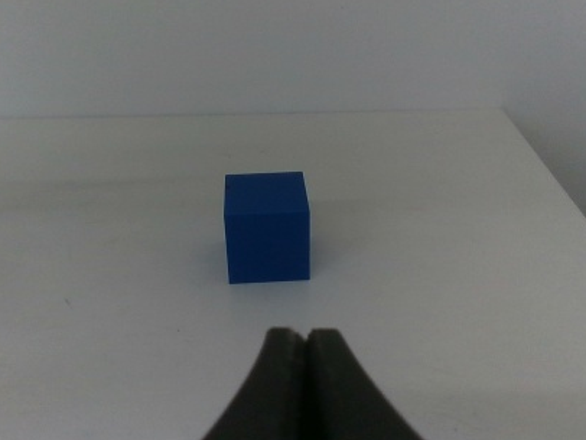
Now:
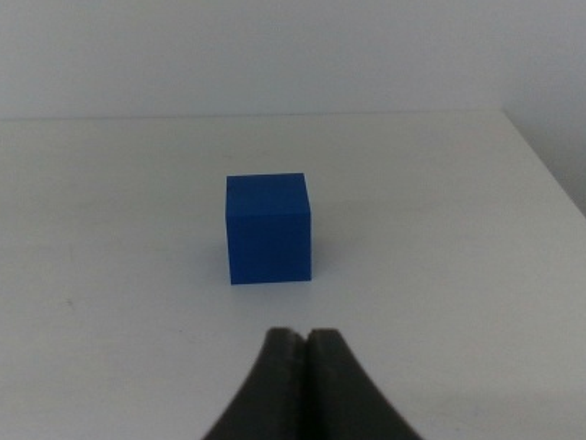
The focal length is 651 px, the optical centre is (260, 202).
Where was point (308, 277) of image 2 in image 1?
[306, 276]
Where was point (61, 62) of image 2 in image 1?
[59, 60]
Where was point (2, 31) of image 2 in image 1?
[0, 28]
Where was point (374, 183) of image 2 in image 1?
[373, 182]
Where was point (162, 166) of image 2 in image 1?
[160, 165]
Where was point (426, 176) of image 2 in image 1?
[425, 175]
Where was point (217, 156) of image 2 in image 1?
[216, 155]
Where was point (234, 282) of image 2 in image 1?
[232, 281]
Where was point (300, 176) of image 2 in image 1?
[299, 175]
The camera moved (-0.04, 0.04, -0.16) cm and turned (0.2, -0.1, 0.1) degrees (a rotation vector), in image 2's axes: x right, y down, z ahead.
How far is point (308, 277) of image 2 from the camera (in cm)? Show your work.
Same point in image 1: (306, 276)
Lens distortion: small
With the camera's turn undone = (306, 276) rotated by (-0.2, 0.1, -0.1) degrees = (307, 278)
Shift in x = 307 - 308 = -1 px, too small to triangulate
Estimated depth ≈ 40.4 cm
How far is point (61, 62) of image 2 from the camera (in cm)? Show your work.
Same point in image 1: (59, 60)
Lens distortion: small
With the camera's turn undone = (59, 60) rotated by (-0.2, 0.1, -0.1) degrees = (60, 63)
Shift in x = 60 - 61 = -1 px, too small to triangulate
Estimated depth ≈ 63.8 cm
